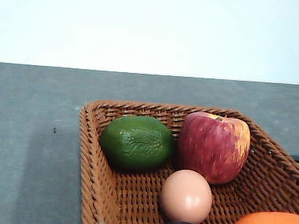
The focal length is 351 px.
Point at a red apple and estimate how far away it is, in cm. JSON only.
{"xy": [215, 146], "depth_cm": 33.6}
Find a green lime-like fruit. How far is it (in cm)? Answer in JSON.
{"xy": [137, 142], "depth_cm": 34.9}
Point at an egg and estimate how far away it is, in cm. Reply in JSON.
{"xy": [186, 195], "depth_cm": 29.1}
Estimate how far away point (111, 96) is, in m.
0.60
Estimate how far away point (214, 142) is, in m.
0.34
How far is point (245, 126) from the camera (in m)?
0.35
